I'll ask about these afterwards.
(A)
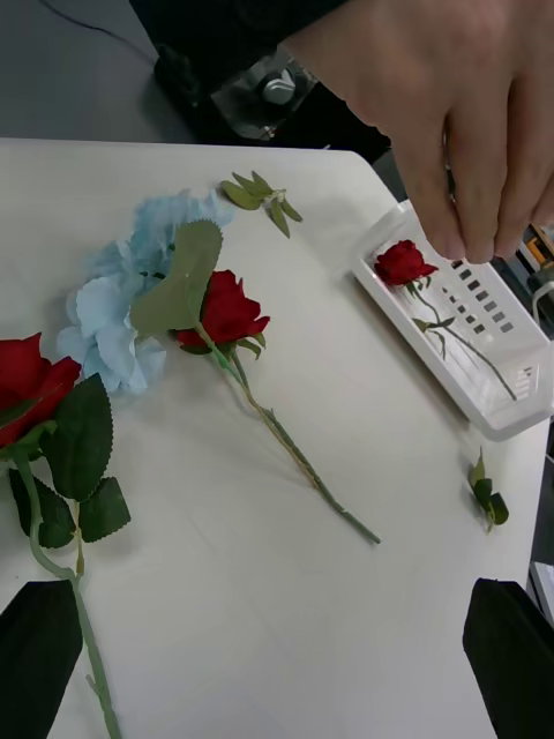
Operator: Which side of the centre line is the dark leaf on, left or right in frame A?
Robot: left
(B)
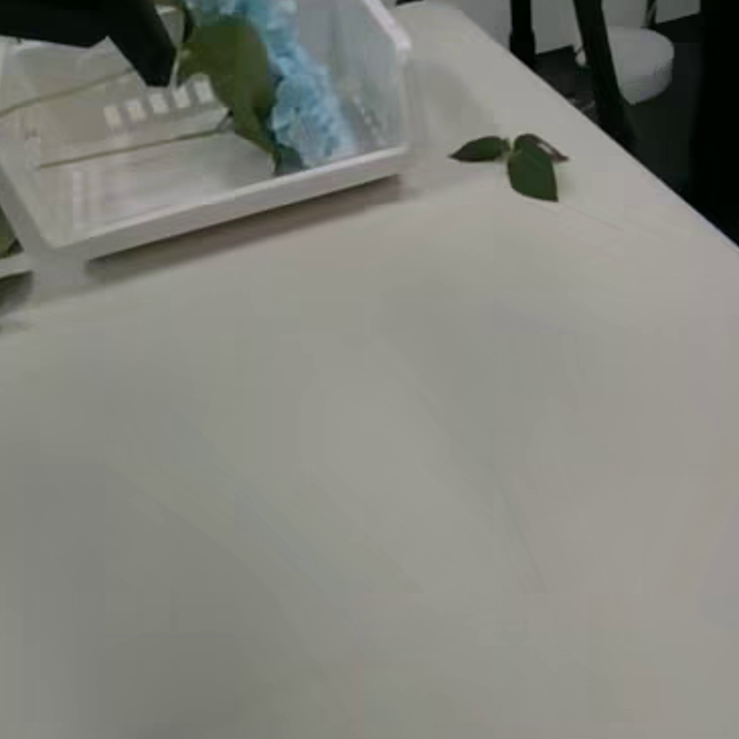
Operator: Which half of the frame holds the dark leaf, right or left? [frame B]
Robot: right
